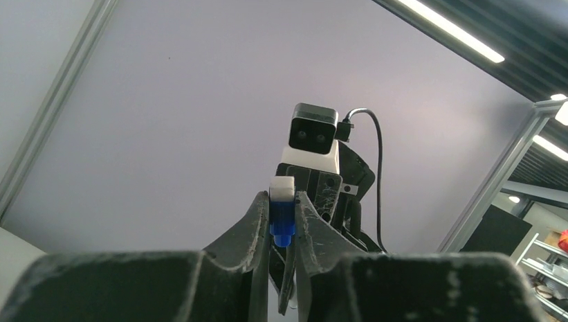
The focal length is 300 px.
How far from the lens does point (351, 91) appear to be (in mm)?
739

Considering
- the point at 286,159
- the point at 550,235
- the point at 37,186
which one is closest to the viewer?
the point at 286,159

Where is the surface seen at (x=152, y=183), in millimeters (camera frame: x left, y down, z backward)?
(336, 59, -761)

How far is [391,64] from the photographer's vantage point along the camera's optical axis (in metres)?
0.733

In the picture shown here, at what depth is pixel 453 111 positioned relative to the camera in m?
0.739

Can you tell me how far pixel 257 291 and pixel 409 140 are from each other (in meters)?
0.749

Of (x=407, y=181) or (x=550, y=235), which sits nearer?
(x=407, y=181)

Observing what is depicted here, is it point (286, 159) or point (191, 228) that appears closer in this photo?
point (286, 159)

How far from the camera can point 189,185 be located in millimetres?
761

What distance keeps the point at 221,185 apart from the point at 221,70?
0.287 meters

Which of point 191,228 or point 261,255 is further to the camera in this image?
point 191,228

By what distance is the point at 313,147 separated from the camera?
0.944ft

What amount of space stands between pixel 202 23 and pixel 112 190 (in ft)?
1.570

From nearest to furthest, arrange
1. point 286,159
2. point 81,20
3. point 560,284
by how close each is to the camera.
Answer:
1. point 286,159
2. point 81,20
3. point 560,284

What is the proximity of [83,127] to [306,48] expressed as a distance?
59.6 cm

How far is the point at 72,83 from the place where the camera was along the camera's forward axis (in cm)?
73.7

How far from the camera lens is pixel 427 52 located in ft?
2.395

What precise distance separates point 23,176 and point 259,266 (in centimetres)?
93.9

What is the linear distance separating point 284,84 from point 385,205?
39.9 centimetres

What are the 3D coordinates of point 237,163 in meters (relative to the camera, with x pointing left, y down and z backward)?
(0.117, 0.006, -0.756)

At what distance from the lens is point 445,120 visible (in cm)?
74.1

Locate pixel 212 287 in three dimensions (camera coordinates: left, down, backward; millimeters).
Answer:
(10, 18, -43)

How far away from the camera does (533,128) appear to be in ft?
2.326
